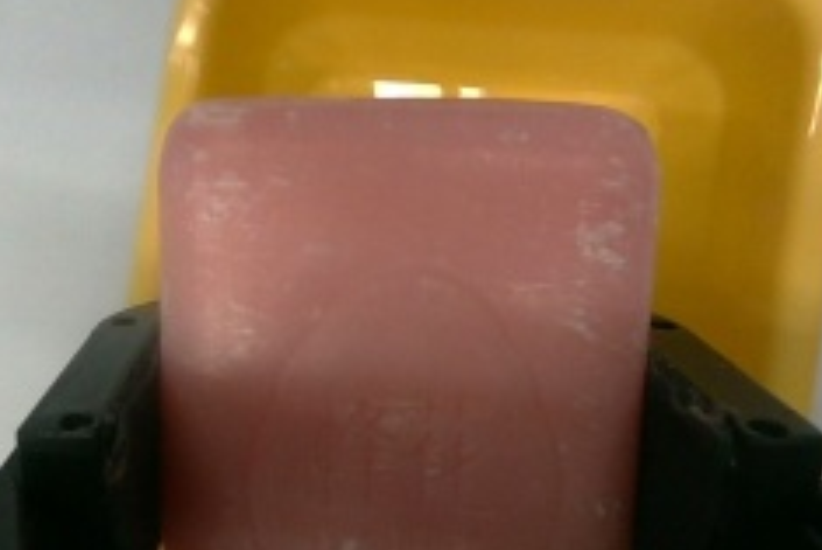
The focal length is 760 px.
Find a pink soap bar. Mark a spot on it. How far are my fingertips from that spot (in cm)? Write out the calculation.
Where the fingertips would meet: pixel (366, 369), depth ≈ 11.2 cm
Pink soap bar: pixel (407, 239), depth ≈ 6.7 cm
Forward = object depth − fingertip depth = 6.7 − 11.2 = -4.5 cm
Right of the fingertips ≈ 0.0 cm
Down from the fingertips ≈ -1.4 cm
Distance = √(forward² + right² + down²) = √((-4.5)² + 0.0² + (-1.4)²) = 4.7 cm
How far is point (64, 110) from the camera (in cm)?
15.4
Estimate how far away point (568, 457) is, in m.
0.069
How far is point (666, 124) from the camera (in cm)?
12.3
